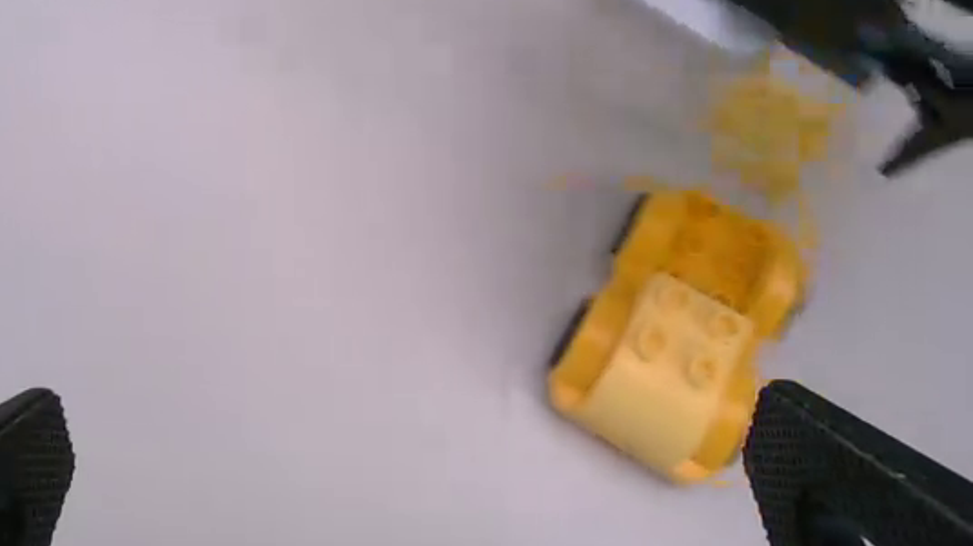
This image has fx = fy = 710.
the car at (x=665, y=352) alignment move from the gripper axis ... Right by 2.9 inches and down by 2.6 inches.
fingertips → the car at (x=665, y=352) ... 5.3 inches.
